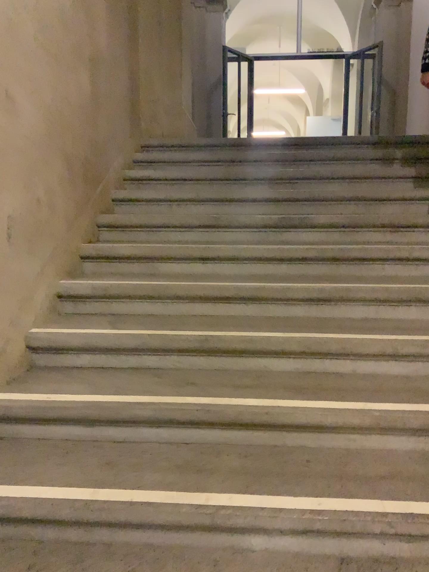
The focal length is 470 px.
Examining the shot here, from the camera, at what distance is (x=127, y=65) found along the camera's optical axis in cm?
342

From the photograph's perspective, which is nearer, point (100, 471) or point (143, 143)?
point (100, 471)

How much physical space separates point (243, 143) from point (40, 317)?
244 cm

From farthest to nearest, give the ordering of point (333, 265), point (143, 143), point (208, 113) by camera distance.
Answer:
point (208, 113)
point (143, 143)
point (333, 265)

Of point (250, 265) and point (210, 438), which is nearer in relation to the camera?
point (210, 438)

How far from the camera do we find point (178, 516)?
133 cm

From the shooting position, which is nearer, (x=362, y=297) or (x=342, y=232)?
(x=362, y=297)

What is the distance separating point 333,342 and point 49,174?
145 centimetres

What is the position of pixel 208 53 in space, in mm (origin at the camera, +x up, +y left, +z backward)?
(2342, 60, -4914)

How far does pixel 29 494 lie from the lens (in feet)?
4.38

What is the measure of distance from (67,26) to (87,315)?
4.70 feet

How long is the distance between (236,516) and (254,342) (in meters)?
0.74

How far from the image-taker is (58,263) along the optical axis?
7.40 ft

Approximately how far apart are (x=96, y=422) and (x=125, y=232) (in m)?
1.30

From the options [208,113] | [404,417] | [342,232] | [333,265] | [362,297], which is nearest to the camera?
[404,417]

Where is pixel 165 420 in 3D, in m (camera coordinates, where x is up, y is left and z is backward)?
(-0.49, 0.17, -1.64)

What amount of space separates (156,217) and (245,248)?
621 mm

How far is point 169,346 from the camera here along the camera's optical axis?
193 centimetres

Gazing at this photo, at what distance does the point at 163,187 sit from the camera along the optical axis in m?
3.16

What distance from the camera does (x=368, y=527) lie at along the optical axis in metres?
1.29

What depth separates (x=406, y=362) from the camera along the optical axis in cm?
183

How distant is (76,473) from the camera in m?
1.45

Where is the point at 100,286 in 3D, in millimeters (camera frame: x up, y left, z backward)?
(-31, 553, -2322)
